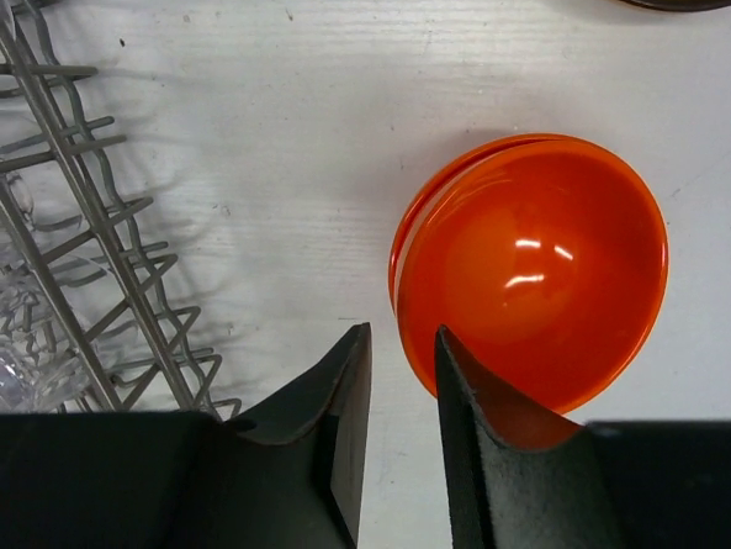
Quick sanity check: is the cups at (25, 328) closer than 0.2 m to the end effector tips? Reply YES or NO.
YES
